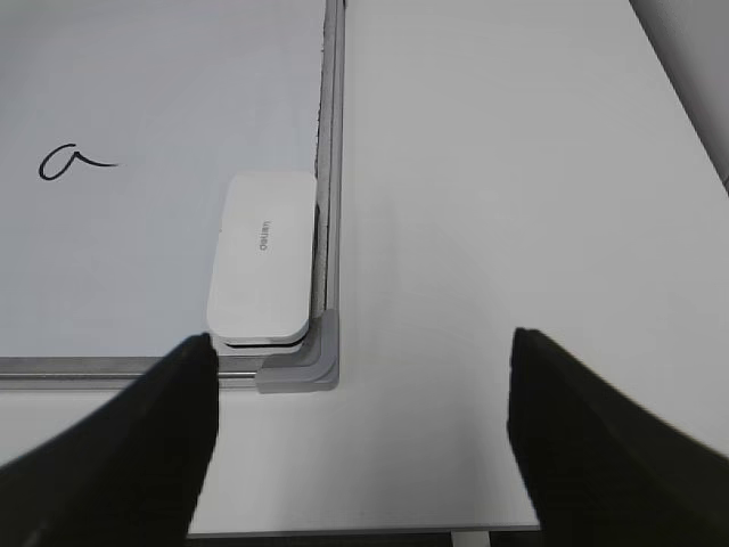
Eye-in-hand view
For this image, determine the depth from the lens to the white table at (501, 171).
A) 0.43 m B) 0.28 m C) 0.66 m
A) 0.43 m
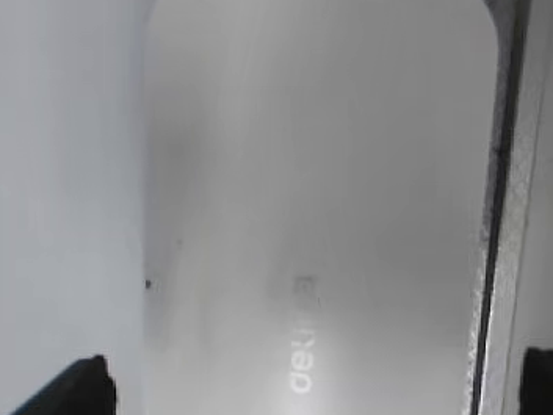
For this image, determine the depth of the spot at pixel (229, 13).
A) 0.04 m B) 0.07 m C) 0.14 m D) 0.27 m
C) 0.14 m
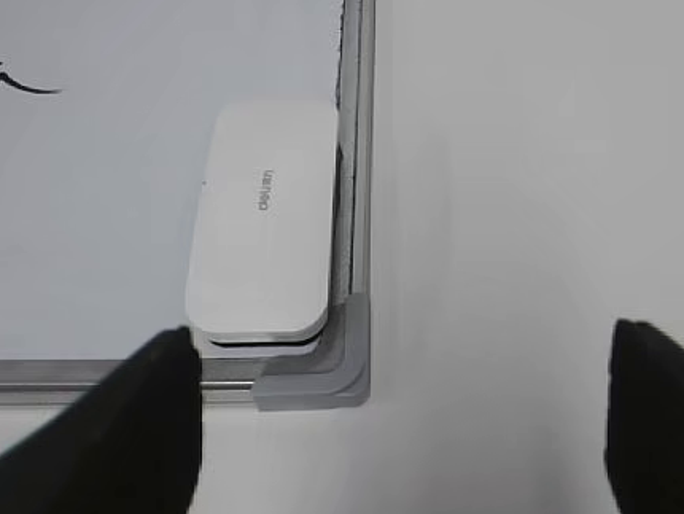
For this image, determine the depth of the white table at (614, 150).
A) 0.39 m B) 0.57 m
A) 0.39 m
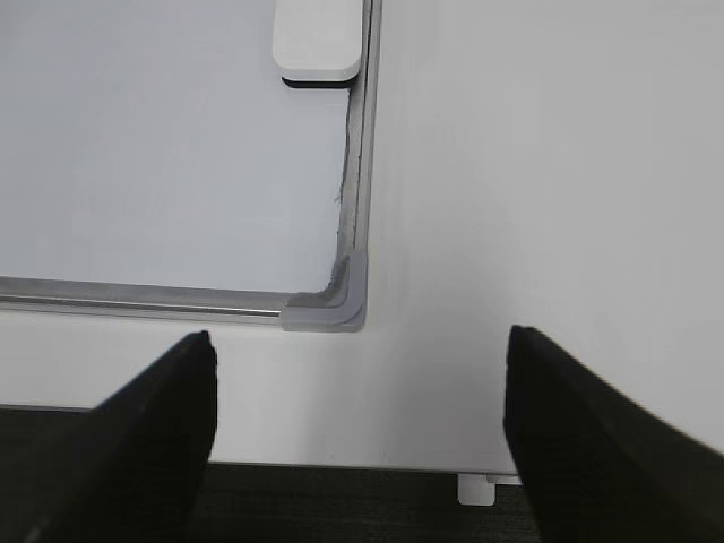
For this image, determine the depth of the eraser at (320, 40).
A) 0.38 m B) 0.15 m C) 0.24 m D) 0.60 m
A) 0.38 m
